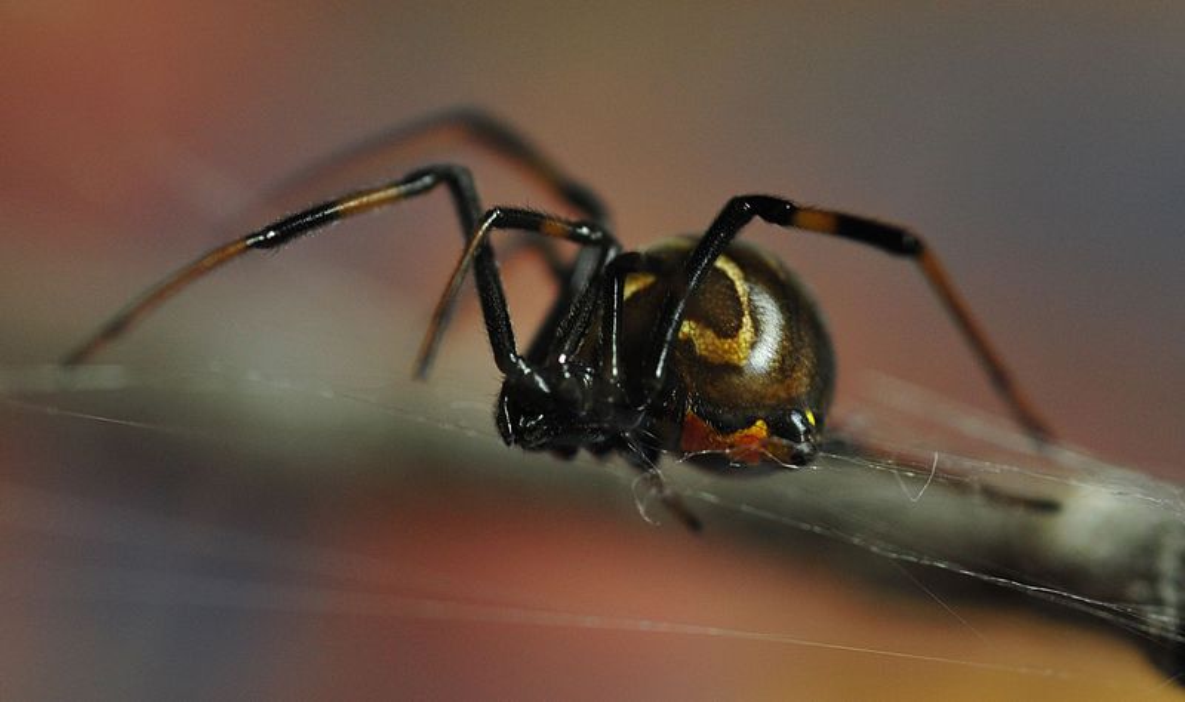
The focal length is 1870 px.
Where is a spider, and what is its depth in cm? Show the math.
Location: (627, 317)
Edge pixels: (131, 302), (1042, 421)
Span in the image = sqrt((1042 - 131)**2 + (421 - 302)**2) = 919 px
True span ~ 2.6 cm
Distance = focal length * true span / span in the image = 1870 * 2.6 / 919 = 5.3 cm
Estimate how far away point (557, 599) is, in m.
0.072
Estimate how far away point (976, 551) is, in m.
0.058
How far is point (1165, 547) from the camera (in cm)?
5.3
